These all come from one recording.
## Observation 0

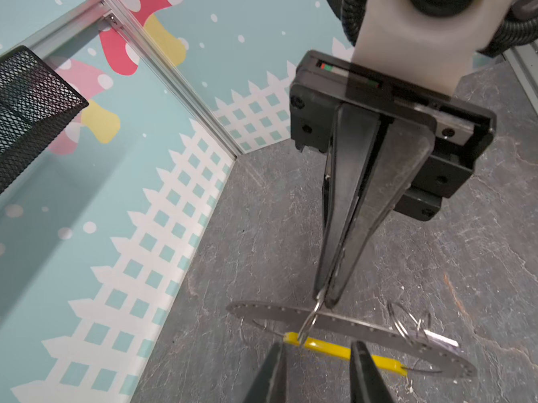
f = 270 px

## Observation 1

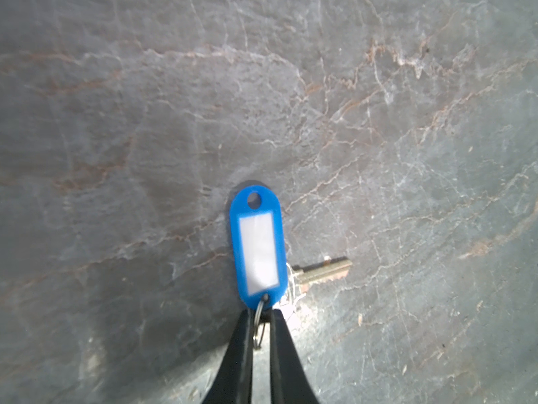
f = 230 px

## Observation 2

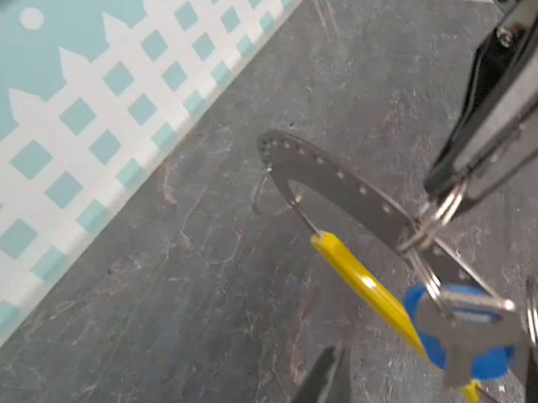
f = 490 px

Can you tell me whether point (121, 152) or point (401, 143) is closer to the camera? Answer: Point (401, 143).
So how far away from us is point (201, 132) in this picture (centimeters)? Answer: Roughly 69.9 cm.
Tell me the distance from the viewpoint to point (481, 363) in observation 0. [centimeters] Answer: Roughly 24.5 cm.
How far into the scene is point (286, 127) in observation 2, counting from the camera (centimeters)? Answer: Roughly 64.2 cm.
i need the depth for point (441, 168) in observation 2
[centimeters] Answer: Roughly 10.8 cm.
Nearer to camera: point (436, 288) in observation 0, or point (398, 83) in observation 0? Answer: Point (398, 83) in observation 0.
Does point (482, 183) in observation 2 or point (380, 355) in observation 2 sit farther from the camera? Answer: Point (380, 355) in observation 2.
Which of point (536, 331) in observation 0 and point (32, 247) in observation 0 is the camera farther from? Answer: Point (32, 247) in observation 0.
